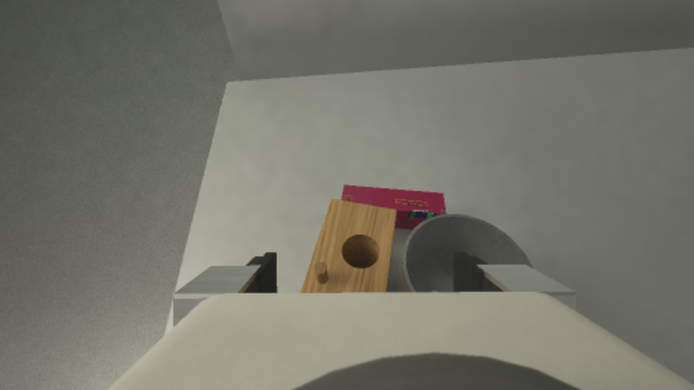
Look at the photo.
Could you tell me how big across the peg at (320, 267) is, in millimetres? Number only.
8
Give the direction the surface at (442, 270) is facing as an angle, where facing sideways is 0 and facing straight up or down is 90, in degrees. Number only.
90
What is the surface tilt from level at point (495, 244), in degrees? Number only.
89
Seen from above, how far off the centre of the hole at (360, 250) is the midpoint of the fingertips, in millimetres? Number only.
47
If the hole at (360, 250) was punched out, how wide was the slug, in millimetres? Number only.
28
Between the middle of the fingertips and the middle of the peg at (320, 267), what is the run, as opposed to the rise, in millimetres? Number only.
36
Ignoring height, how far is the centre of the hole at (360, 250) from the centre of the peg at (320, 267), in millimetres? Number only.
34
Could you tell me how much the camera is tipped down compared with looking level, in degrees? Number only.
51
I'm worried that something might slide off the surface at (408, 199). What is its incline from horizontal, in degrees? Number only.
0
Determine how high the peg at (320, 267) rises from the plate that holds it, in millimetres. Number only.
17
